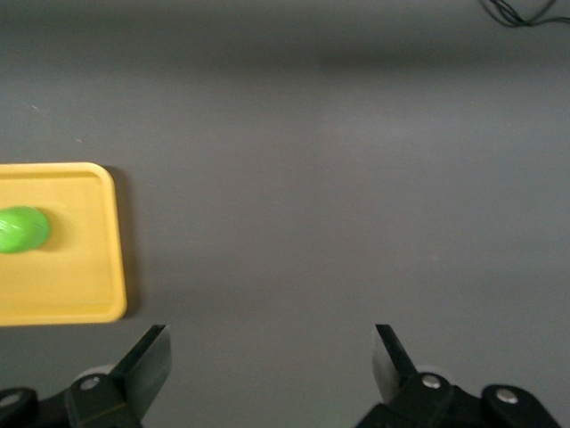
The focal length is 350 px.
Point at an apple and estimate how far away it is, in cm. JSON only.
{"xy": [22, 229], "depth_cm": 50.8}
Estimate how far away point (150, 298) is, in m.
0.60
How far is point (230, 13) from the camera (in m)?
0.53
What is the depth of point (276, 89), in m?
0.55
